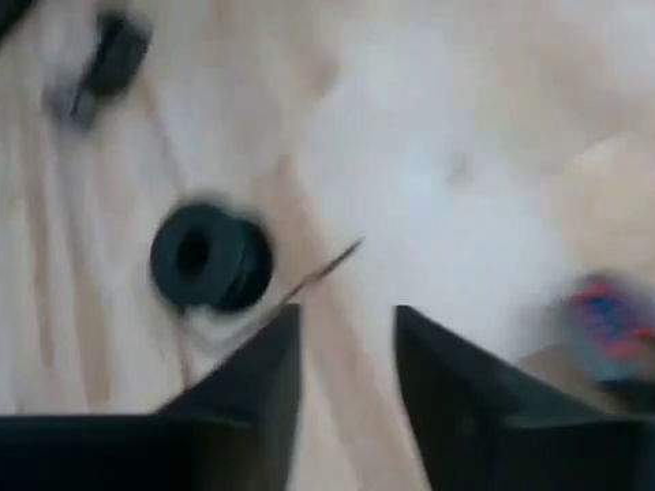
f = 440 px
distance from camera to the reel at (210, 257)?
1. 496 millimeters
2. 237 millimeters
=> 2.
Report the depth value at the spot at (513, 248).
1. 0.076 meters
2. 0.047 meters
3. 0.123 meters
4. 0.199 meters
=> 4.
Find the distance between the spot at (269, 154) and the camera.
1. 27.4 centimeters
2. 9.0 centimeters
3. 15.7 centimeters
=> 1.
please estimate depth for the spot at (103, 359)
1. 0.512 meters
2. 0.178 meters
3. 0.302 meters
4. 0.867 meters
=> 3.
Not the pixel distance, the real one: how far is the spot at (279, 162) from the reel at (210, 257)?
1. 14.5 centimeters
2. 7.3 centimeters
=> 2.
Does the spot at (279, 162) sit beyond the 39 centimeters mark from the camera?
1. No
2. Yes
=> 1.
